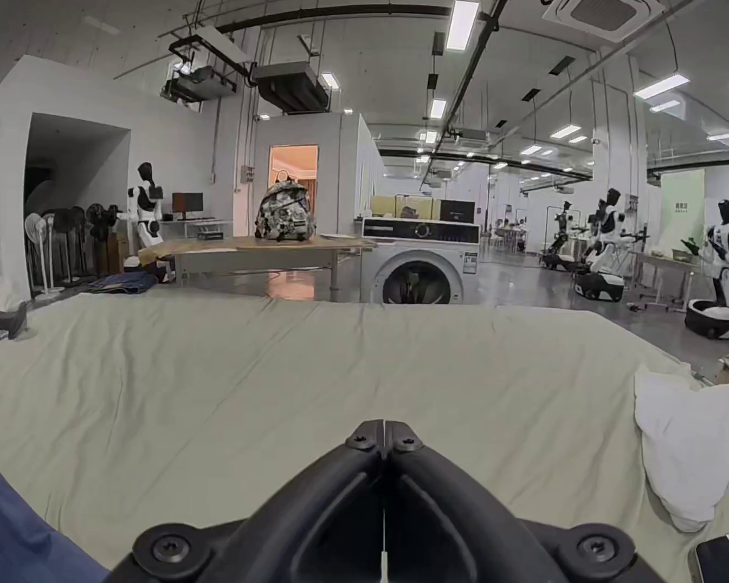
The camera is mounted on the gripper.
Prompt: Let me know the depth of the surface at <194, 520>. Measure in m.
Response: 0.23

Prompt: What depth would a depth sensor at the camera report for the surface at <412, 22>? Measure in m.
Response: 4.73

Prompt: Estimate how far from the lens the surface at <309, 39> is. Measure in m.
Response: 5.36

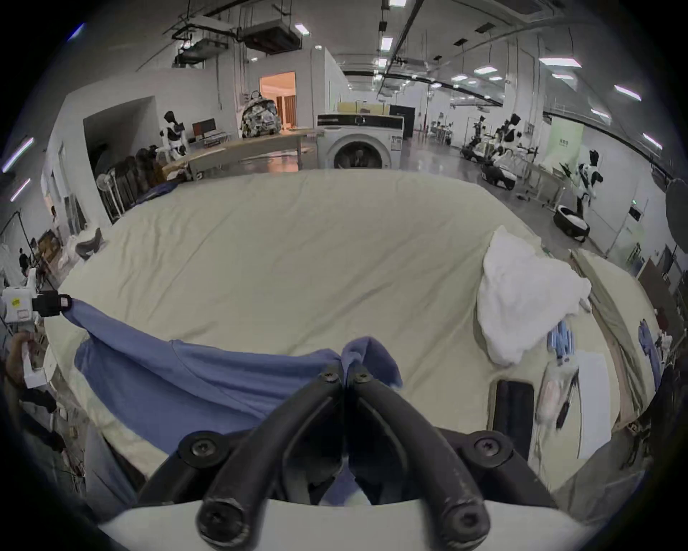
Prompt: Let me know the depth of the surface at <246, 351>. Measure in m.
Response: 0.26

Prompt: What depth would a depth sensor at the camera report for the surface at <233, 302>? Measure in m.
Response: 0.32

Prompt: Estimate how far from the lens the surface at <471, 372> is. Measure in m.
Response: 0.22

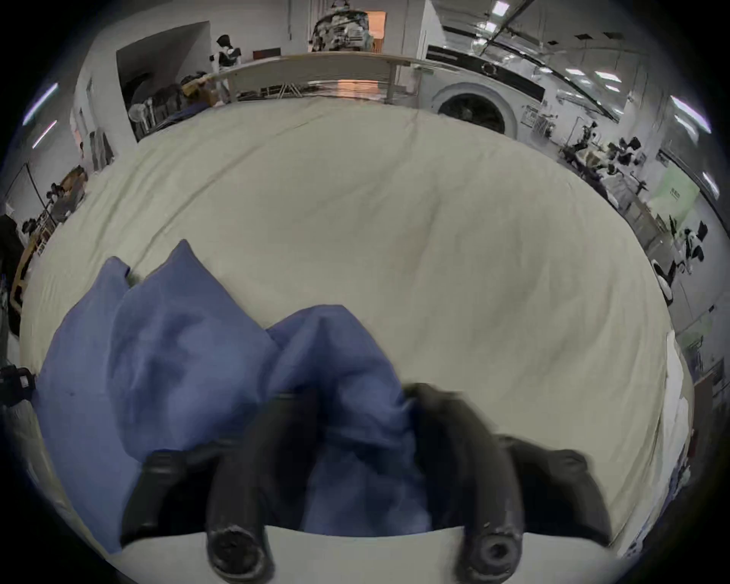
Prompt: Let me know the depth of the surface at <359, 416>. Measure in m.
Response: 0.07

Prompt: What depth would a depth sensor at the camera report for the surface at <532, 253>? Measure in m.
Response: 0.15

Prompt: Estimate how far from the lens the surface at <329, 273> is. Measure in m.
Response: 0.13

